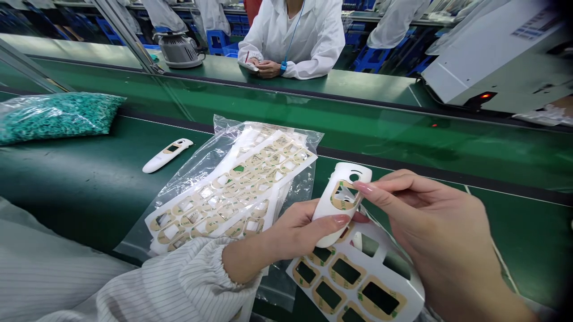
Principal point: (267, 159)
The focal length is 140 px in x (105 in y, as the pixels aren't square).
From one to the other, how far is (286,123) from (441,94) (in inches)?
30.93

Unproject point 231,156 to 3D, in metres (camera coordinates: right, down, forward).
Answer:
(-0.078, -0.008, 0.303)

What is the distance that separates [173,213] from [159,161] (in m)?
0.164

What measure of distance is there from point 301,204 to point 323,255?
0.283ft

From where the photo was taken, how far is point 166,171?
1.068ft

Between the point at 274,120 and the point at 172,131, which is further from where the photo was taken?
the point at 274,120

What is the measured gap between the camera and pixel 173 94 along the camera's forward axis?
0.764m

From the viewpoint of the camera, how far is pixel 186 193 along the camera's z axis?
0.262 meters

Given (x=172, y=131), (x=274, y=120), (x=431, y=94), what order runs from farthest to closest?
(x=274, y=120), (x=431, y=94), (x=172, y=131)

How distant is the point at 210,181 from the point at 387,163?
16.15 inches

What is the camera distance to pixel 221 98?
89.5 cm

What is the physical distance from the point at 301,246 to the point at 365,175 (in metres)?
0.123

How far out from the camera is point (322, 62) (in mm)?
584

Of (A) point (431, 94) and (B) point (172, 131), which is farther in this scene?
(A) point (431, 94)

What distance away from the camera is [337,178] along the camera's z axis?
16.5 centimetres

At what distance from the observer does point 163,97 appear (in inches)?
29.88

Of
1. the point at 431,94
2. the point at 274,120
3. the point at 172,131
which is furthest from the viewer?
the point at 274,120

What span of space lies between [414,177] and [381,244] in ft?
0.329

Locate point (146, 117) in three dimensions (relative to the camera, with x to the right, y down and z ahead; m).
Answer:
(-0.373, -0.171, 0.431)

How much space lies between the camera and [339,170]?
0.168m

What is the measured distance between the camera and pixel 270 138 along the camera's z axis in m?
0.317

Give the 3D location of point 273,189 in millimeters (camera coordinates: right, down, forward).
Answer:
(12, 78, 266)
